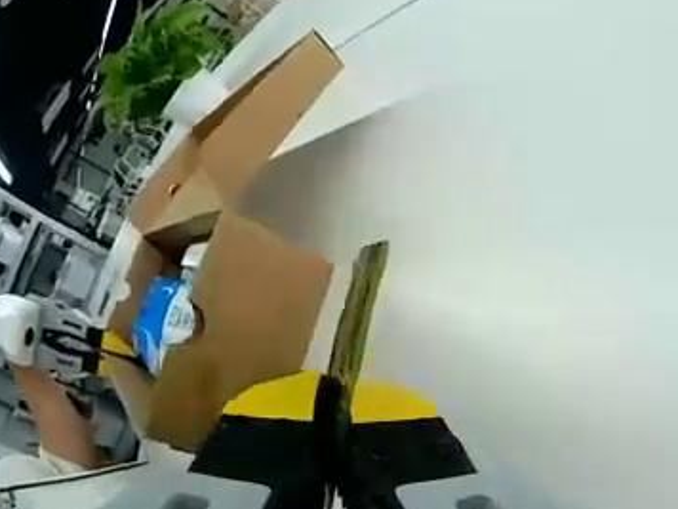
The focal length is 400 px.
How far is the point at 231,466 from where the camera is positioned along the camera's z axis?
0.07 m

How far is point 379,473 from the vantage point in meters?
0.07

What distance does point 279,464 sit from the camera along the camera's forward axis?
72 mm

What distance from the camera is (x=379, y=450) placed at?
76mm

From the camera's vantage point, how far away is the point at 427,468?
7.0 centimetres
